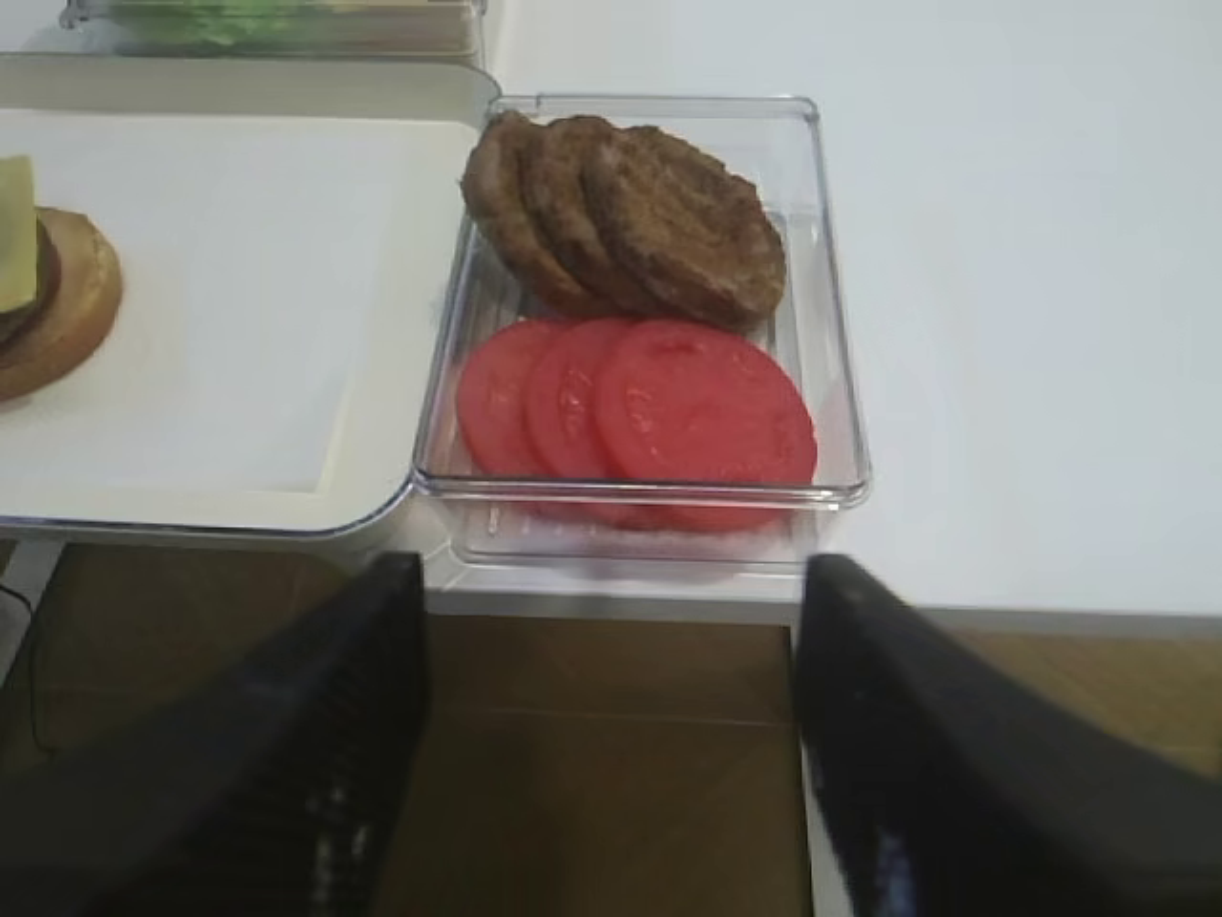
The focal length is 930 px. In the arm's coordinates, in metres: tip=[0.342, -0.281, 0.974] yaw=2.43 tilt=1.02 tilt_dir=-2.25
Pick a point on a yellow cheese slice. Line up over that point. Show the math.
Yellow cheese slice: at (20, 218)
Going straight down, the gripper lands at: (640, 877)
Offset right in the picture ~ -0.218 m
Offset up in the picture ~ 0.210 m
Picture right, in the arm's axes = (cos(yaw), sin(yaw)) = (cos(2.43), sin(2.43)) = (-0.757, 0.653)
Picture up, in the arm's axes = (-sin(yaw), cos(yaw)) = (-0.653, -0.757)
Move = offset right * picture right + offset up * picture up = -0.218 * (-0.757, 0.653) + 0.210 * (-0.653, -0.757) = (0.028, -0.301) m
Goal = tip + move = (0.342, -0.281) + (0.028, -0.301) = (0.370, -0.582) m
Length of the move = sqrt(0.028**2 + (-0.301)**2) = 0.302 m
Lined up before the move (within 0.02 m)? 0.302 >= 0.02, so no
